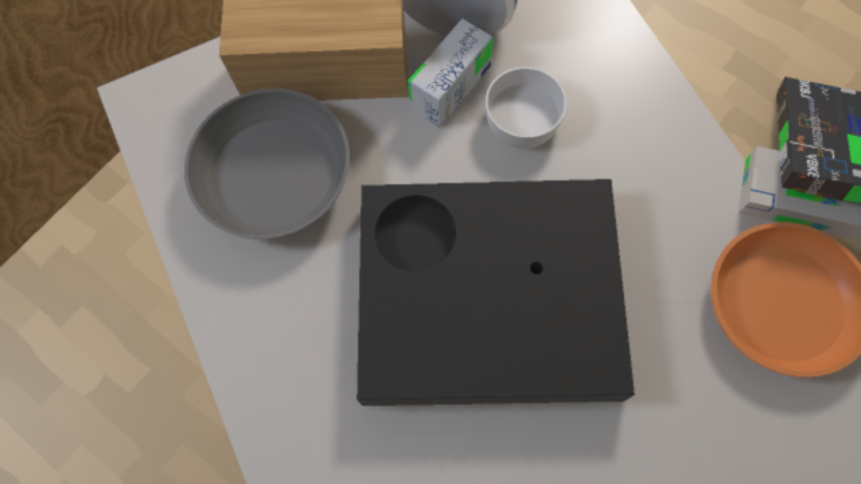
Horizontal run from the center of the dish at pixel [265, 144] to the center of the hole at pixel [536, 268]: 18 centimeters
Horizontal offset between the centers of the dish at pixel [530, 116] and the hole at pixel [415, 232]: 12 centimeters
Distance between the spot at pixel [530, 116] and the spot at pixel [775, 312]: 19 centimeters
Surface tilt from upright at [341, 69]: 0°
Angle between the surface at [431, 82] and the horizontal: 0°
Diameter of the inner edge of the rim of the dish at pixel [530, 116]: 5 centimeters
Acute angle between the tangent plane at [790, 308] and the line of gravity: 90°
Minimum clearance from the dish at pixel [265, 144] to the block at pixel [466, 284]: 1 centimeter
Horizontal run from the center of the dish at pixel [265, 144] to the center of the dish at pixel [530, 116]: 17 centimeters
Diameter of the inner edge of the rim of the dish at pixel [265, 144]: 10 centimeters
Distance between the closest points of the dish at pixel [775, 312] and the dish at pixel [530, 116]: 13 centimeters
